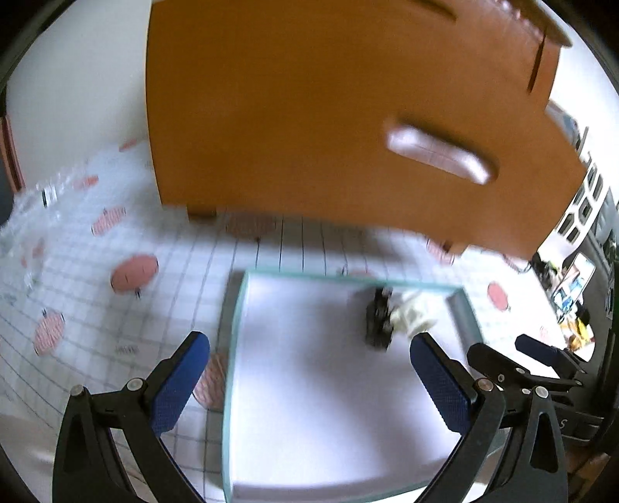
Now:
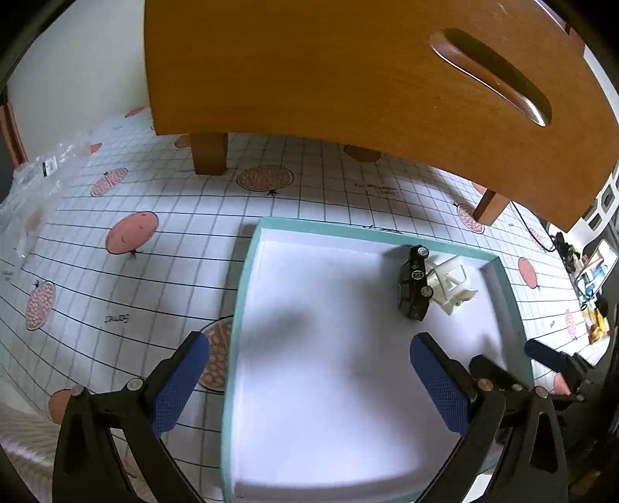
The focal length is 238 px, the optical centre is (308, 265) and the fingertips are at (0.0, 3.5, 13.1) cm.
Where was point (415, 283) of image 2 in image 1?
[378, 320]
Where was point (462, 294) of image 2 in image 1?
[424, 325]
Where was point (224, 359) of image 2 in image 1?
[222, 385]
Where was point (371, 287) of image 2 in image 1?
[342, 322]
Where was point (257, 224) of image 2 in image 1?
[245, 272]
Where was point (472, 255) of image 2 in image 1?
[436, 289]
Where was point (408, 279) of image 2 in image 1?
[373, 316]
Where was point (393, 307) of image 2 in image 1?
[360, 338]
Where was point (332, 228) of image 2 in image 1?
[309, 276]
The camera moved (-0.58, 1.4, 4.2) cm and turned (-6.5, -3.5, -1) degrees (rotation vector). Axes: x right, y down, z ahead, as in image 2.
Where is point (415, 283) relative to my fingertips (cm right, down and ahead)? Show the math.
Match in image 1: (378, 320)
Lens distortion: too large to triangulate
Estimated depth ≈ 18.7 cm
Right of the camera ≈ 9.0 cm
Down from the camera ≈ 1.5 cm
From the fingertips = (right, down, depth) - fingertips = (9.0, 1.5, 18.7) - (0.0, 3.5, 13.1) = (9.0, -2.0, 5.6) cm
If I closed now, would that point be between the fingertips? no
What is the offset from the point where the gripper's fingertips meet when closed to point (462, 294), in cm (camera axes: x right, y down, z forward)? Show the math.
Match in image 1: (424, 325)
Lens distortion: too large to triangulate
Estimated depth ≈ 19.4 cm
Right of the camera ≈ 14.9 cm
Down from the camera ≈ 2.8 cm
From the fingertips = (right, down, depth) - fingertips = (14.9, 2.8, 19.4) - (0.0, 3.5, 13.1) = (14.9, -0.7, 6.3) cm
If I closed now, would that point be between the fingertips? no
